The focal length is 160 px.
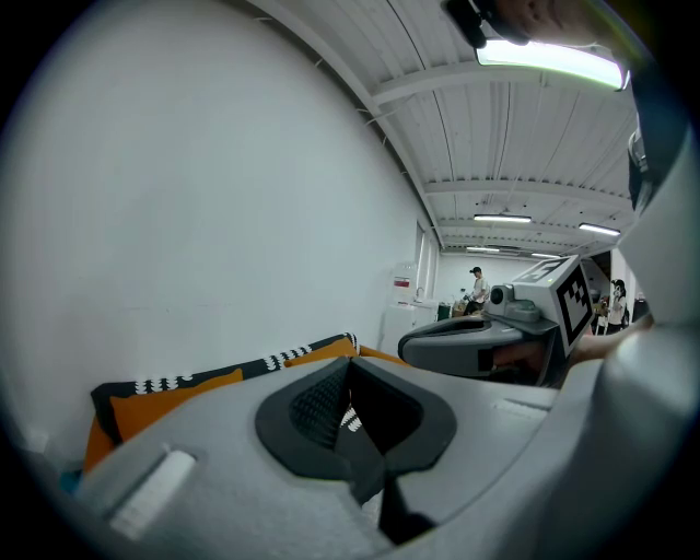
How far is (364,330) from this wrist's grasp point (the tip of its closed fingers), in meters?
1.599

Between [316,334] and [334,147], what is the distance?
4.520ft

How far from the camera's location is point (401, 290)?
1.826m

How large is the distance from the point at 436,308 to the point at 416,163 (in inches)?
94.94

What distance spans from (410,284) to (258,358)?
158.9 centimetres

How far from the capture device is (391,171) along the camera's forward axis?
6.272ft

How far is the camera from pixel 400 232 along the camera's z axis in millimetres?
2295

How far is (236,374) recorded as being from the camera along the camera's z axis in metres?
0.558

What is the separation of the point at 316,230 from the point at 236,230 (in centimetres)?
49.2

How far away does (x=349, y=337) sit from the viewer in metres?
1.313

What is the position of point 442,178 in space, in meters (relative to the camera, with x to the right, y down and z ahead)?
(1.596, -1.679, 2.375)

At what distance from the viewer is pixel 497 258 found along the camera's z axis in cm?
433.4

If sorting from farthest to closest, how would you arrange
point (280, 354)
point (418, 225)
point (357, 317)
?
point (418, 225), point (357, 317), point (280, 354)

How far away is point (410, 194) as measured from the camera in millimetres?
2617

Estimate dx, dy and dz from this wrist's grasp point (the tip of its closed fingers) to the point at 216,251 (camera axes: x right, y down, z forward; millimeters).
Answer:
(-558, -157, 455)

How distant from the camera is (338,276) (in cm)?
122.5

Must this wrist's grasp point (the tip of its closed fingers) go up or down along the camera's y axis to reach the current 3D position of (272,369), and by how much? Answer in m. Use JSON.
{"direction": "down", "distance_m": 0.428}

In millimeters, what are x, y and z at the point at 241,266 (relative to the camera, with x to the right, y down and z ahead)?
(-488, -44, 663)

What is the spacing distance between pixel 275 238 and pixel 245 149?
1.540ft

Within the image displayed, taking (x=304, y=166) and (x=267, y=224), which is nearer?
(x=267, y=224)

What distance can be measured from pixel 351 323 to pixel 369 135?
1937 mm

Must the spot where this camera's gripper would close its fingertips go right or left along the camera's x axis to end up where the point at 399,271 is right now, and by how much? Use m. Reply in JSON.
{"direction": "right", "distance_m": 0.575}

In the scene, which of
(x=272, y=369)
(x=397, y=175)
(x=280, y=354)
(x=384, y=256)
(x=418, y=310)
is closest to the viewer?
(x=272, y=369)

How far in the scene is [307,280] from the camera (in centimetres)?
99.3

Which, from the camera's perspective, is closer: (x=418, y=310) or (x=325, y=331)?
(x=325, y=331)

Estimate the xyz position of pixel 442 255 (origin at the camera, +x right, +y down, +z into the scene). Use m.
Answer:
(3.116, -0.699, 5.088)
